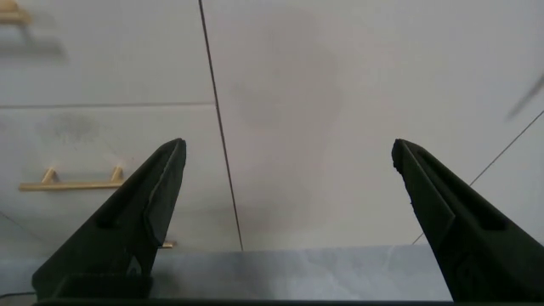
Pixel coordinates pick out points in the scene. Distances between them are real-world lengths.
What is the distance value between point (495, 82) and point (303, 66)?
224 mm

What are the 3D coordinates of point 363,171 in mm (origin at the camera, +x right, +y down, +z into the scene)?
(155, 33, 463)

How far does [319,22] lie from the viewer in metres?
0.256

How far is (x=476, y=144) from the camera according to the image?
1.343ft

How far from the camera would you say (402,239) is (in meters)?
0.687

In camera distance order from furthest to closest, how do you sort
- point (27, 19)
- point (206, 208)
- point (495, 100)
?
point (206, 208), point (495, 100), point (27, 19)

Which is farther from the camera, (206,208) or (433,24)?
(206,208)

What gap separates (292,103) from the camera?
0.335 m

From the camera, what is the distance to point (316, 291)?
705mm

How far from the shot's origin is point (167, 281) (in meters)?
0.724

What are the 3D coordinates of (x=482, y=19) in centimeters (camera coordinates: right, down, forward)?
(19.7, -12.3, 25.5)

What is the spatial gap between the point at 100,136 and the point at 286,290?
57.5 cm

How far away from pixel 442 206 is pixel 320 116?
276 mm

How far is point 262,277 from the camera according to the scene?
0.725m

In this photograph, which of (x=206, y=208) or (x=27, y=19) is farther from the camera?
(x=206, y=208)

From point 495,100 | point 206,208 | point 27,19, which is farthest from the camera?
point 206,208

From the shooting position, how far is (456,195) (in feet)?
0.297

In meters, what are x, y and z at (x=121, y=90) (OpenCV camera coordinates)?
(-0.165, -0.068, 0.304)

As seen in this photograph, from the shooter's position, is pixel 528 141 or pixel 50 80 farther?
pixel 528 141

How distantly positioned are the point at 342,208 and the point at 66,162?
18.88 inches

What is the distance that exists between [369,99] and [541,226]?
26.72 inches

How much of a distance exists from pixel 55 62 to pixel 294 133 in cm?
27.6

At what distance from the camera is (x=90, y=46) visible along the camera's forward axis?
10.31 inches
